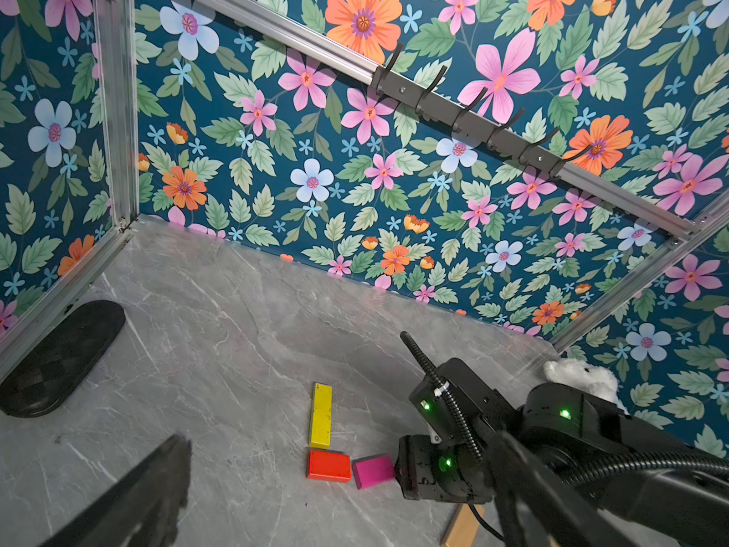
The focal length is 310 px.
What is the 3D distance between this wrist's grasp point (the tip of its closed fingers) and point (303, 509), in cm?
36.7

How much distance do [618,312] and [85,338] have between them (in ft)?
3.66

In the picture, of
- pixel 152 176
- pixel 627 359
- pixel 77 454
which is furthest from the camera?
pixel 627 359

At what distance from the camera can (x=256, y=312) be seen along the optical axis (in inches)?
22.04

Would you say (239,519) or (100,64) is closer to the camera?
(239,519)

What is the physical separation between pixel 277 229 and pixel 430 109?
1.256ft

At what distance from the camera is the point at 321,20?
1.531 feet

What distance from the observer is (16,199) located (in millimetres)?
372

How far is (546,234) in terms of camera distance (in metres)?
0.73

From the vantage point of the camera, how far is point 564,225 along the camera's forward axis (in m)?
0.72

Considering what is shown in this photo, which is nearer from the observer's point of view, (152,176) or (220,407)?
(220,407)

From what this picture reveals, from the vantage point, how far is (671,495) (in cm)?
22.3

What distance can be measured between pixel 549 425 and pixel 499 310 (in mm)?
660

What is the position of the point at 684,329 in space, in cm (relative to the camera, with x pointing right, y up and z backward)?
(70.3, -11.7, -72.0)

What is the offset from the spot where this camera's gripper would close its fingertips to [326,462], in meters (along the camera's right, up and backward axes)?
(-0.047, -0.192, -0.319)

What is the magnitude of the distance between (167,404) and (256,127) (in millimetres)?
451

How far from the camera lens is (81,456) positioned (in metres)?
0.32

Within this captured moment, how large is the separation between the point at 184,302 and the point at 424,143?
517mm

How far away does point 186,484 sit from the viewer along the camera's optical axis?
8.5 centimetres

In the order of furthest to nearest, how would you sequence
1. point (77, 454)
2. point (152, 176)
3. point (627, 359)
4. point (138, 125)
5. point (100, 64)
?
point (627, 359) → point (152, 176) → point (138, 125) → point (100, 64) → point (77, 454)

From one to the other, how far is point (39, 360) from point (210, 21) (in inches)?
19.55

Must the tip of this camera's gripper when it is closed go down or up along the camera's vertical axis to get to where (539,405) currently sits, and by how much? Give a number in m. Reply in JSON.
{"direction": "down", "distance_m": 0.056}

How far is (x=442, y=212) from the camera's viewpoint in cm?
68.5

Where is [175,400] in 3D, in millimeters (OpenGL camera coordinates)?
(-257, -162, -398)

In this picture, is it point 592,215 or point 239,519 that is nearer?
point 239,519

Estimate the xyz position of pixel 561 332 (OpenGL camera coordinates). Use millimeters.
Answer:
(575, -165, -936)

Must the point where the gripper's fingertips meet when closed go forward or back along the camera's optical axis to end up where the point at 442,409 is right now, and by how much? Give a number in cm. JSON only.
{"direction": "forward", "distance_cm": 22.4}
